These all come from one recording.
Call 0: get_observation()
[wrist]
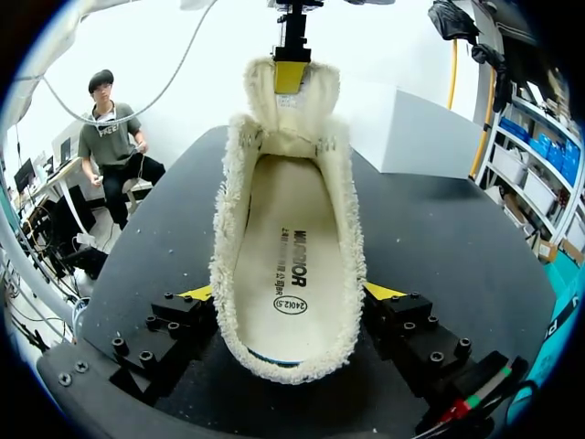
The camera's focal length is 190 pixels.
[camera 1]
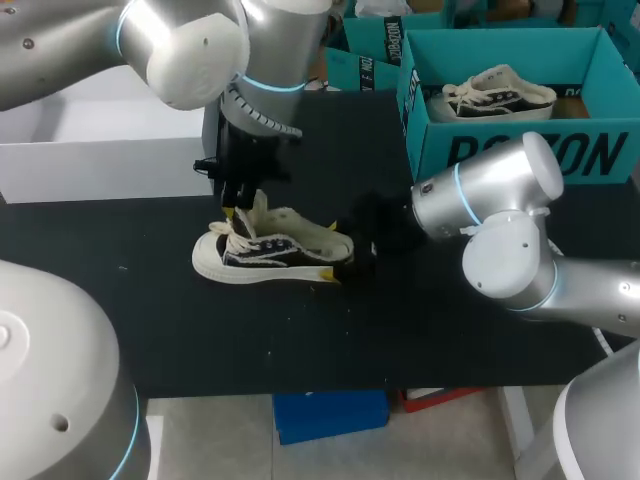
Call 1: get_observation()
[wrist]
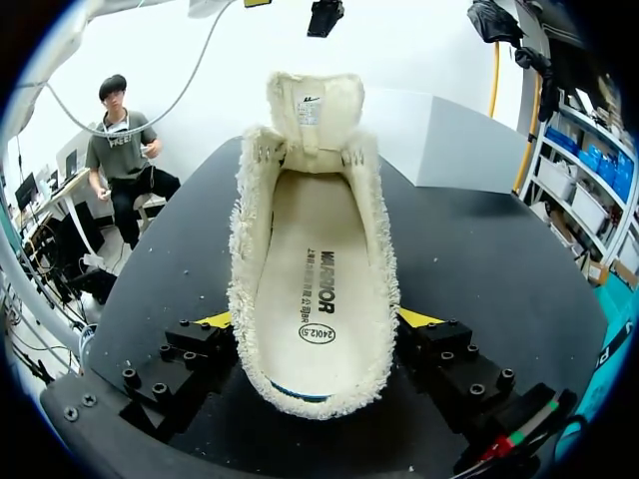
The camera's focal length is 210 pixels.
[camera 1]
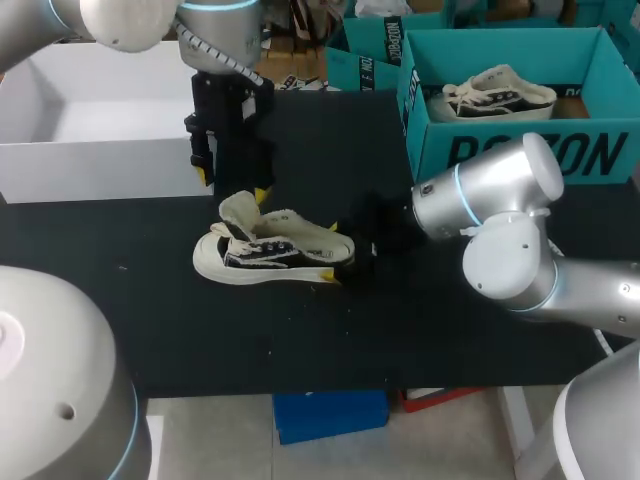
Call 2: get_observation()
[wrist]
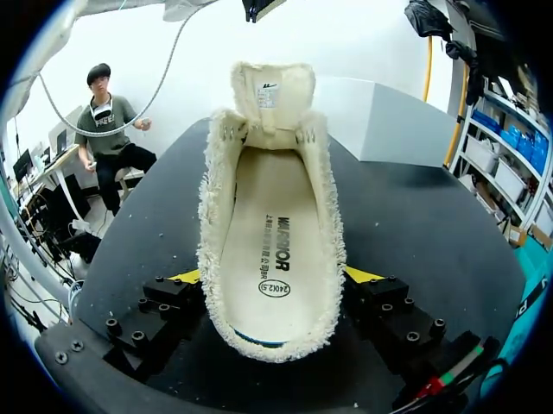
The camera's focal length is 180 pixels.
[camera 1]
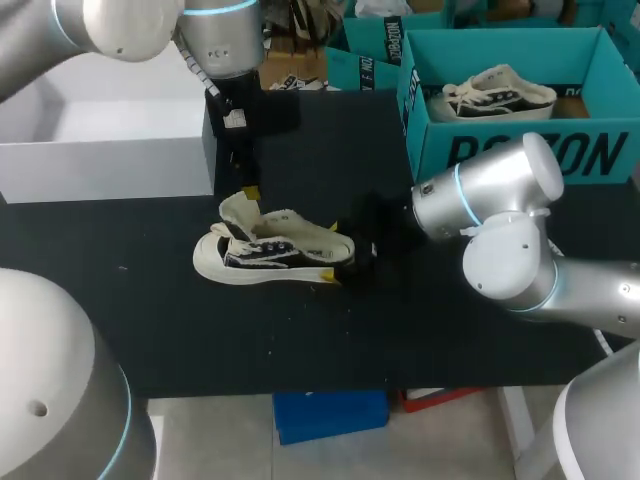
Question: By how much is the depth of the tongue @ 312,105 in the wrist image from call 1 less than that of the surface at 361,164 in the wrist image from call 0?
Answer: 15.4 cm

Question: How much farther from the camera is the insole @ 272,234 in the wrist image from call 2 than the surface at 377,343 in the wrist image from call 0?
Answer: 5.8 cm

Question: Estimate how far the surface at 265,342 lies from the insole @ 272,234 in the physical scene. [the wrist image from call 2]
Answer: 7.8 cm

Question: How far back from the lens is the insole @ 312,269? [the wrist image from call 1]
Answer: 13.0 cm

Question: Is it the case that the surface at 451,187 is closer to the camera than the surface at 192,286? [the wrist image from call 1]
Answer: no

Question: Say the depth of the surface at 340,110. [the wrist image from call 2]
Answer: 32.7 cm

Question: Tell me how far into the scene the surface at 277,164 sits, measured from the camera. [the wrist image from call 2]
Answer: 18.3 cm

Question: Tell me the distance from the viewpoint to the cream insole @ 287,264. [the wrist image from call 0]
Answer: 11.7 cm

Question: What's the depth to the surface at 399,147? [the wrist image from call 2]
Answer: 28.0 cm

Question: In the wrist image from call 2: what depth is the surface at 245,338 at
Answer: 6.5 cm

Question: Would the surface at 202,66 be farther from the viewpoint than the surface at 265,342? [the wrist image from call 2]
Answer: yes

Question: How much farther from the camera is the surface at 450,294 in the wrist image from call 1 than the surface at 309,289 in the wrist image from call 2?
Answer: 5.1 cm

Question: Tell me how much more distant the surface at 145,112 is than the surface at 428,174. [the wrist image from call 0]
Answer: 74.9 cm

